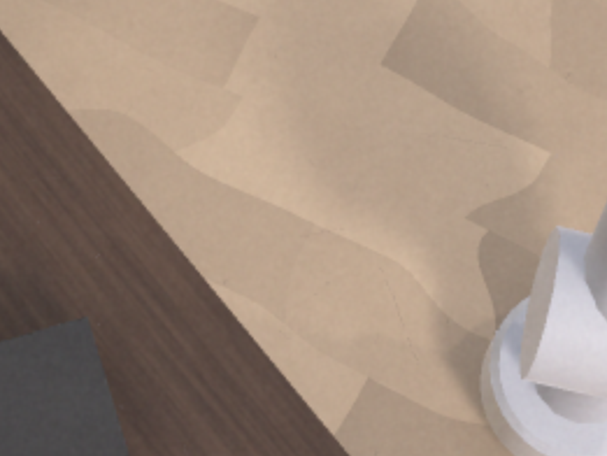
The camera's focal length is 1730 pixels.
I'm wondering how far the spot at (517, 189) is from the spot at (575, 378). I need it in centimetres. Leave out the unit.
18.4
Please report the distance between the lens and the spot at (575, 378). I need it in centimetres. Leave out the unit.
77.9
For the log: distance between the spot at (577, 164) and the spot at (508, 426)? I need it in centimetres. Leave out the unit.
16.9
